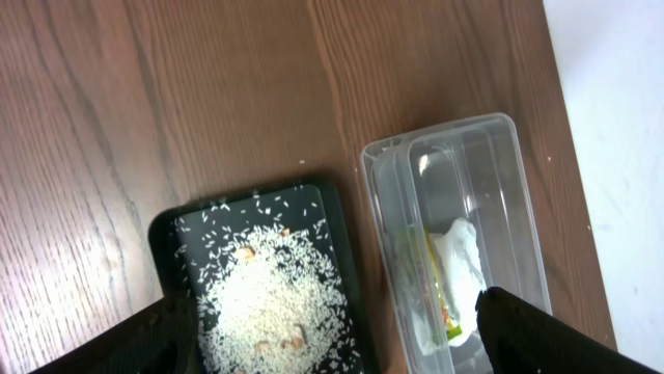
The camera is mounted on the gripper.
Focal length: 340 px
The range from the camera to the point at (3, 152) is 31.7 centimeters.
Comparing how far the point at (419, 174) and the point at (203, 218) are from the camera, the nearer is the point at (203, 218).
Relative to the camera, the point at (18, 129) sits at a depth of 32.0 centimeters.
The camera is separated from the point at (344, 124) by 40.9 centimeters.
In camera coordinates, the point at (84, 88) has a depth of 33.5 centimeters.
